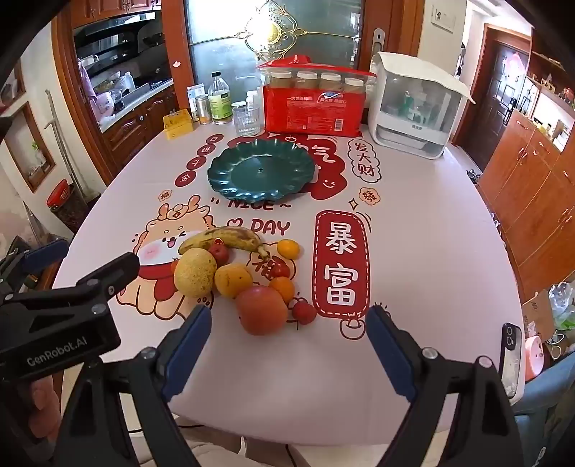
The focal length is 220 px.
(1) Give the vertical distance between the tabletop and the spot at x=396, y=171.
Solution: 0.0 cm
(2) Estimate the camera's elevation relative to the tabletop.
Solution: 30.8 cm
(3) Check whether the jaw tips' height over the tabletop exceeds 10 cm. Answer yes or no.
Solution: yes
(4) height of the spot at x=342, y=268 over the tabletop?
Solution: 0.0 cm
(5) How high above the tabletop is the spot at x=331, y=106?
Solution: 10.1 cm
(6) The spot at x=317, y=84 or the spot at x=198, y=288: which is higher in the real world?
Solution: the spot at x=317, y=84
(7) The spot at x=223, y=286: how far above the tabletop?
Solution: 4.6 cm
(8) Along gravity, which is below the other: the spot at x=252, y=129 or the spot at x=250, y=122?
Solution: the spot at x=252, y=129
